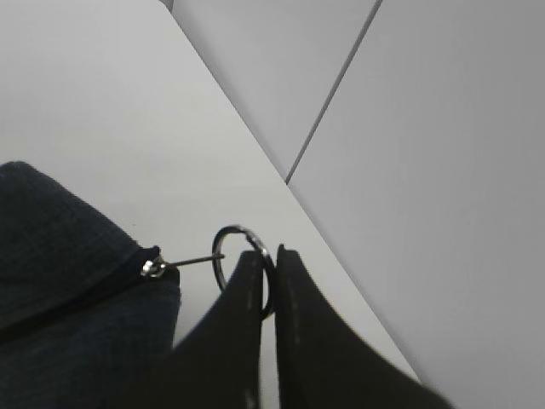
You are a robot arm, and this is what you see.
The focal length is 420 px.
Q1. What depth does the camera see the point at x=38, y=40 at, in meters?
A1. 0.491 meters from the camera.

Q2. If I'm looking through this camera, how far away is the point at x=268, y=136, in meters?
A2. I'd say 0.455 meters.

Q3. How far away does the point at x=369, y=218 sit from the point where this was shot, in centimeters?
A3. It's about 35.5 centimeters away.

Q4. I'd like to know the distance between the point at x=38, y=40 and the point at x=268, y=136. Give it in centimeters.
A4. About 29.5 centimeters apart.

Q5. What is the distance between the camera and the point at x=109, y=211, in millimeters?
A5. Looks like 354 millimeters.

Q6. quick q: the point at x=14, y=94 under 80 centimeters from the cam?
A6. Yes.

